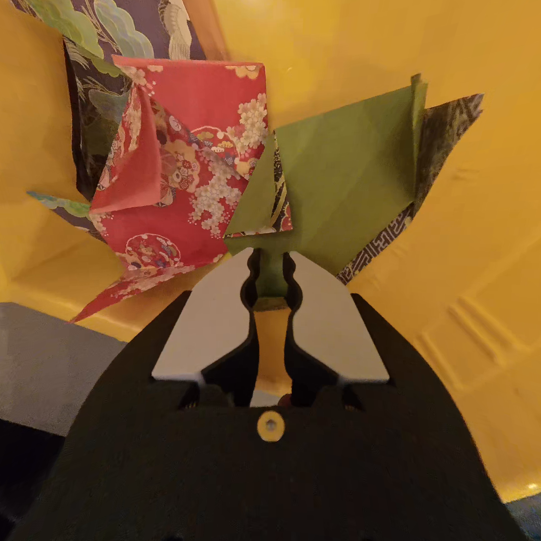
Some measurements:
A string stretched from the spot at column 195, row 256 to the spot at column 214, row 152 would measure 6.1 centimeters.
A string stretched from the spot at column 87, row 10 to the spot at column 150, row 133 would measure 3.9 centimeters.
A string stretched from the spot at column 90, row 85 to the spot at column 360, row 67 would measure 11.9 centimeters.
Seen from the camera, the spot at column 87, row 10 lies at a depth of 7.8 centimeters.
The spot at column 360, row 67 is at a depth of 9.7 centimeters.
